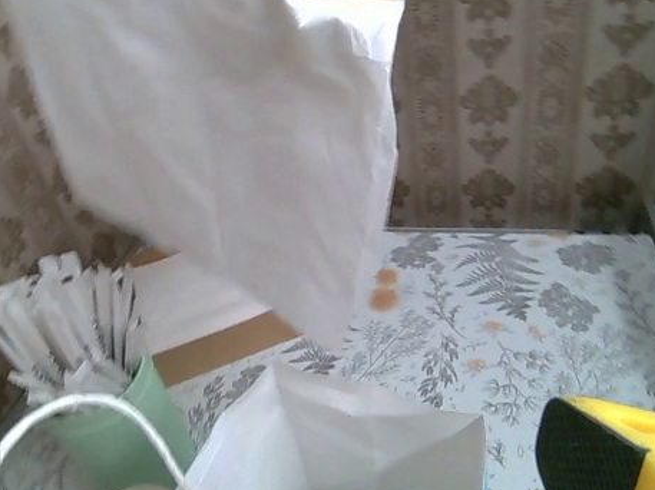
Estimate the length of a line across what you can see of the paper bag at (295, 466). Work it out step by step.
Actual span ~ 13.8 cm
Endpoints: (192, 466), (483, 466)
Apparent span = 483 - 192 = 291 px
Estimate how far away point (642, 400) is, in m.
0.509
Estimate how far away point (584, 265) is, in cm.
65.6
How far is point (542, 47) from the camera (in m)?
0.641
